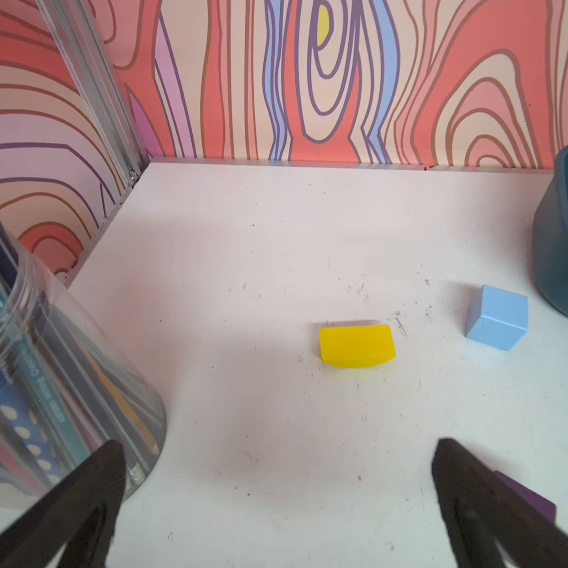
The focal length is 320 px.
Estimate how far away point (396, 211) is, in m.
0.34
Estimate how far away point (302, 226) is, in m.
0.33
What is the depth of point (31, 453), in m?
0.14
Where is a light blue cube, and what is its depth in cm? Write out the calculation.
Position in the image: (499, 308)
Edge pixels: (490, 345), (506, 291)
Apparent size = sqrt((506 - 490)**2 + (345 - 291)**2) = 56 px
Physical size ~ 3.9 cm
Depth = focal length * physical size / apparent size = 320 * 3.9 / 56 = 22.3 cm
